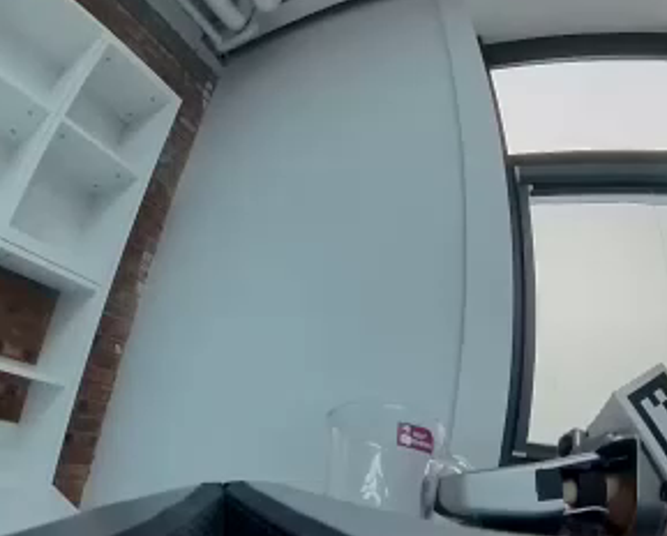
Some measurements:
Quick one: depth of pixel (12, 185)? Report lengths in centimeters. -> 53.3 centimeters
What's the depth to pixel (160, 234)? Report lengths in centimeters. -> 128.3 centimeters
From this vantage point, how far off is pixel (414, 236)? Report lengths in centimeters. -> 89.5 centimeters
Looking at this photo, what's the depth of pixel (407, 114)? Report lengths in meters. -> 1.082 meters
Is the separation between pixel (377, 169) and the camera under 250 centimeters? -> yes
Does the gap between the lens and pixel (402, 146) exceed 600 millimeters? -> yes
